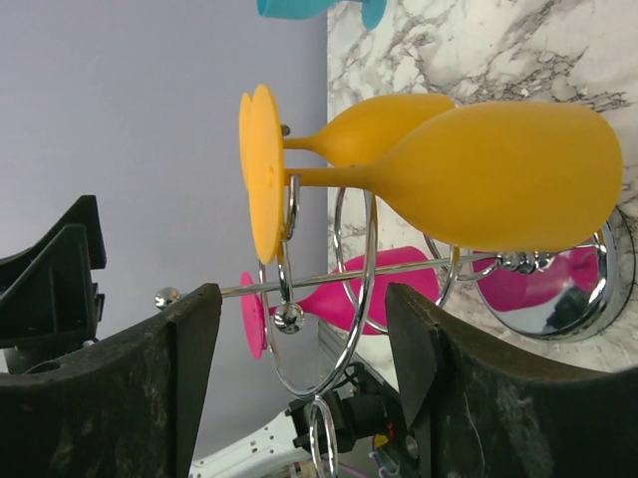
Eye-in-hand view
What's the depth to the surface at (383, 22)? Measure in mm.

~550 millimeters

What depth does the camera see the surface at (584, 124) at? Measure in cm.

~18.6 centimeters

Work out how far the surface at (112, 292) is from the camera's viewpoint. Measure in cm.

~71.5 centimeters

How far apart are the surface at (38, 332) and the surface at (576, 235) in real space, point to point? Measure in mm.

~350 millimeters

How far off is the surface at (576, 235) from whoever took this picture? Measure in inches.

~7.7 inches

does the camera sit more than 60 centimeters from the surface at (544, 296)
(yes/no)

no

